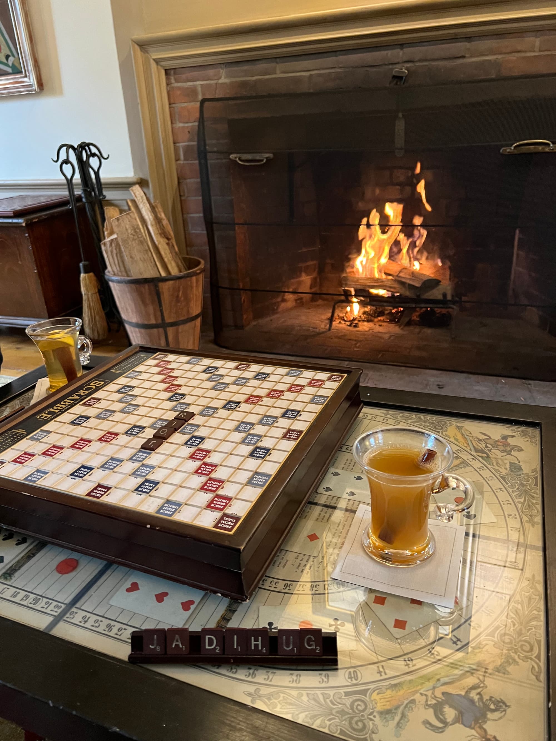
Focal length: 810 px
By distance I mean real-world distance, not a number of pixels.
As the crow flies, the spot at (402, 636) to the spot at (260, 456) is 221 mm.
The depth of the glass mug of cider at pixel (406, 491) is 734 mm.
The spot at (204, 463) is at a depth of 798 mm.
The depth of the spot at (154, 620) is 714 mm.
